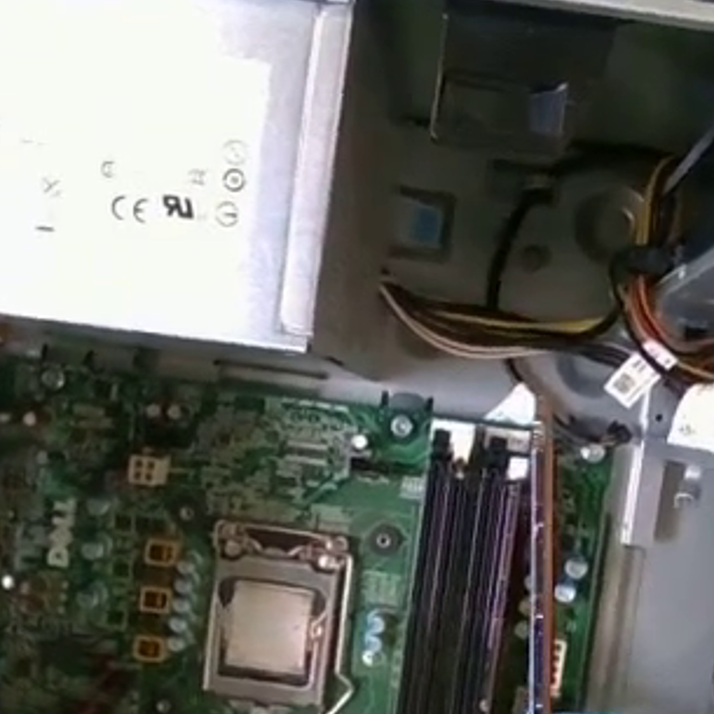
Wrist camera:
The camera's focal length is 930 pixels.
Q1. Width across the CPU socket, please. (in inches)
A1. 2.0 inches.

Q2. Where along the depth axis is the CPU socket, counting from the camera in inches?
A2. 13.6 inches.

